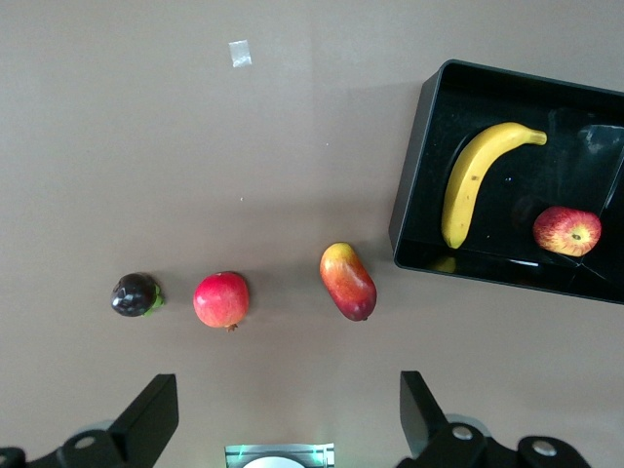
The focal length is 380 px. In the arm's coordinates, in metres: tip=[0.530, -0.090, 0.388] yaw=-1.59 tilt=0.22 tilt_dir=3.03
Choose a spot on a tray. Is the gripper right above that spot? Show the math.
Tray: pixel (409, 195)
Where the gripper would land: (312, 197)
Gap right in the picture ~ 0.116 m
Gap up in the picture ~ 0.019 m
Picture right, in the arm's axes = (cos(yaw), sin(yaw)) = (cos(-1.59), sin(-1.59)) = (-0.019, -1.000)
Picture up, in the arm's axes = (-sin(yaw), cos(yaw)) = (1.000, -0.019)
Move = gap right * picture right + gap up * picture up = 0.116 * (-0.019, -1.000) + 0.019 * (1.000, -0.019) = (0.017, -0.116) m
Goal = tip + move = (0.530, -0.090) + (0.017, -0.116) = (0.547, -0.206) m
Distance to move = sqrt(0.017**2 + (-0.116)**2) = 0.117 m
Lined up (within 0.02 m)? 0.117 >= 0.02, so no
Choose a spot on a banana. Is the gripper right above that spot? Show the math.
Banana: pixel (475, 180)
Where the gripper would land: (312, 197)
Gap right in the picture ~ 0.215 m
Gap up in the picture ~ 0.025 m
Picture right, in the arm's axes = (cos(yaw), sin(yaw)) = (cos(-1.59), sin(-1.59)) = (-0.019, -1.000)
Picture up, in the arm's axes = (-sin(yaw), cos(yaw)) = (1.000, -0.019)
Move = gap right * picture right + gap up * picture up = 0.215 * (-0.019, -1.000) + 0.025 * (1.000, -0.019) = (0.021, -0.215) m
Goal = tip + move = (0.530, -0.090) + (0.021, -0.215) = (0.551, -0.305) m
Distance to move = sqrt(0.021**2 + (-0.215)**2) = 0.216 m
Lined up (within 0.02 m)? 0.216 >= 0.02, so no
